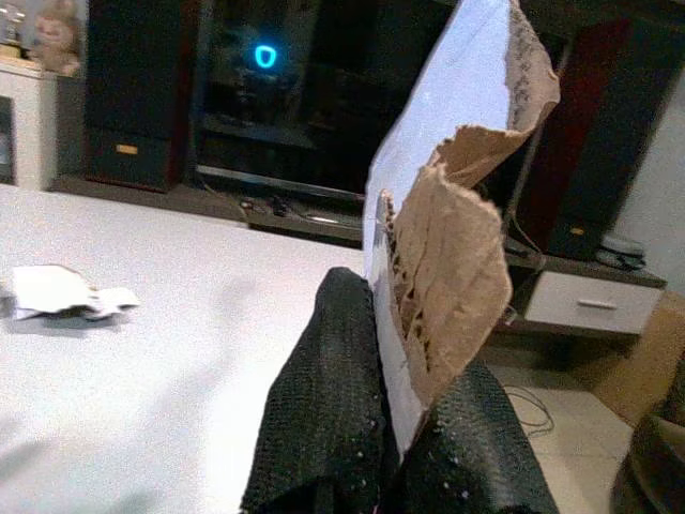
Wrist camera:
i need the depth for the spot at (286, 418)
Somewhere near 5.9 centimeters.
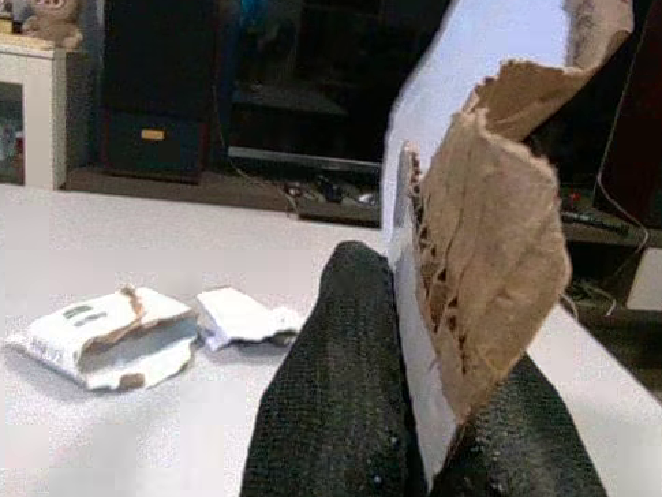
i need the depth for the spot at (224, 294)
Somewhere near 49.1 centimeters.
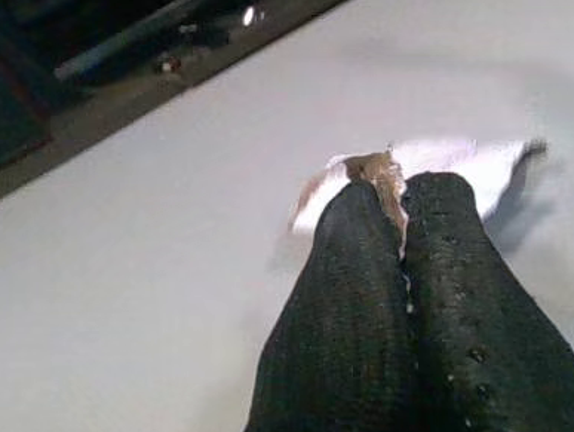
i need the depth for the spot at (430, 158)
Somewhere near 26.1 centimeters.
